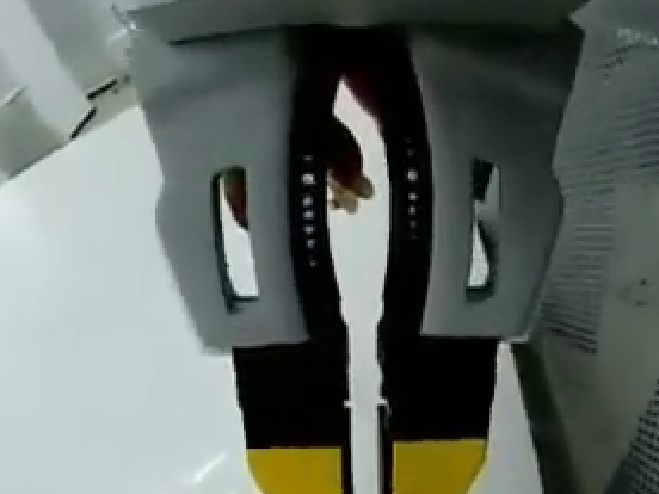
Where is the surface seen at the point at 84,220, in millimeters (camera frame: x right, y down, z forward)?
(-280, -39, 535)

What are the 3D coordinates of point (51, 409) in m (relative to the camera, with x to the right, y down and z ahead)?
(-0.208, 0.110, 0.319)

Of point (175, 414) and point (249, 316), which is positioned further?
point (175, 414)

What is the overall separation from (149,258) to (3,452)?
19.9cm

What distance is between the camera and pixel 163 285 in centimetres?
37.1

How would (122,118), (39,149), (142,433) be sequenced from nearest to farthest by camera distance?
(142,433) < (122,118) < (39,149)

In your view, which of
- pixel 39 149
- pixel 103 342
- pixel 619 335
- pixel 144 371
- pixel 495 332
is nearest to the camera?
pixel 495 332

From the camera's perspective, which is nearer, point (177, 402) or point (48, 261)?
point (177, 402)

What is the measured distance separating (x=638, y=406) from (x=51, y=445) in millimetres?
347

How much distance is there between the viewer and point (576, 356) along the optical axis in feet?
0.65

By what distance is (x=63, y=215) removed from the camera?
1.911 feet

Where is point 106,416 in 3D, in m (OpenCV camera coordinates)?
(-0.146, 0.103, 0.292)

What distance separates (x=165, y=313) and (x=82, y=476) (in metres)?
0.13

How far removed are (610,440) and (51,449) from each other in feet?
1.09

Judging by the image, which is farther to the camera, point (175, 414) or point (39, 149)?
point (39, 149)

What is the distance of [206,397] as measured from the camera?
0.893 feet

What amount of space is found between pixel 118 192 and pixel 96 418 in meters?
0.33

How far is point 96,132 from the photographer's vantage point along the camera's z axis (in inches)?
32.26

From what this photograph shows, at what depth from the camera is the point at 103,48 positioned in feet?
14.16

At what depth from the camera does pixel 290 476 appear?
10.5 centimetres

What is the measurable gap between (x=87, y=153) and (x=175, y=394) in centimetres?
59.4

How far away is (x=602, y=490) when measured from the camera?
16.2 cm

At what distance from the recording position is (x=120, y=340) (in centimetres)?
34.4
